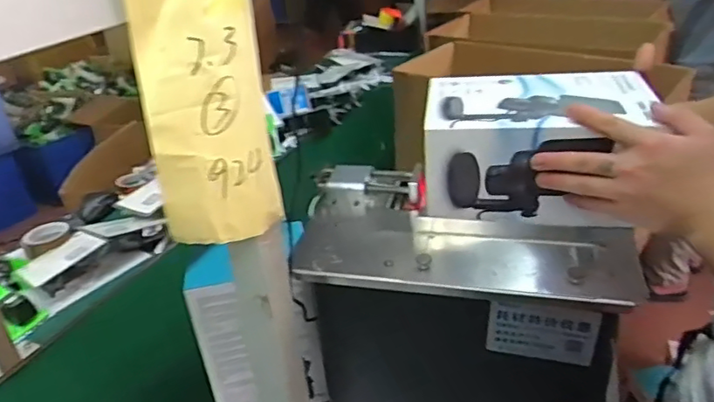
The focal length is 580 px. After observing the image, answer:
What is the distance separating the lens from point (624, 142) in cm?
51.8

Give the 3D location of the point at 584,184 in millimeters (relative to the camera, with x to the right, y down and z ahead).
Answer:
(211, -15, 537)

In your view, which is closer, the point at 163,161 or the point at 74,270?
the point at 163,161

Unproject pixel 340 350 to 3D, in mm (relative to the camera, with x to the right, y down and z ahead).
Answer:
(-21, 192, 743)

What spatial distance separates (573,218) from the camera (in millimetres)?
598

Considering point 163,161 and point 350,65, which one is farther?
point 350,65

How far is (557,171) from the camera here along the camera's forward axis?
0.560 metres

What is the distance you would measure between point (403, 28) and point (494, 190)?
1.907 m

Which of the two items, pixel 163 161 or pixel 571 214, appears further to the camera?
pixel 571 214

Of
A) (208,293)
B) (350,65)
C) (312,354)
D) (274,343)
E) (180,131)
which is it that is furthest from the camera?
(350,65)

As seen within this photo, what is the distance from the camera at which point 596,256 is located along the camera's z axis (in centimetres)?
56.3

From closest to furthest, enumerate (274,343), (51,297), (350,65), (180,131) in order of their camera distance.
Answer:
(180,131) → (274,343) → (51,297) → (350,65)

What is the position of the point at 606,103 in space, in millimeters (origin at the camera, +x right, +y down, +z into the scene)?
(259, -101, 600)

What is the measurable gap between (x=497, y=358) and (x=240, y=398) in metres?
0.348

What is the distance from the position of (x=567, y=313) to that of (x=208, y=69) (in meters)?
0.385

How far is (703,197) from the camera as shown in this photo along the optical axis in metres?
0.456

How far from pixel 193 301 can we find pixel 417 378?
0.948 feet

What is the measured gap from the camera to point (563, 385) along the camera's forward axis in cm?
61.7

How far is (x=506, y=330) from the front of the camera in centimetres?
57.8

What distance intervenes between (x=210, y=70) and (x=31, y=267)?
0.941 m

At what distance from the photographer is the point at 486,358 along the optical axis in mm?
651

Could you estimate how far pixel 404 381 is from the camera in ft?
2.380

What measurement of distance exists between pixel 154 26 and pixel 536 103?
38.4cm
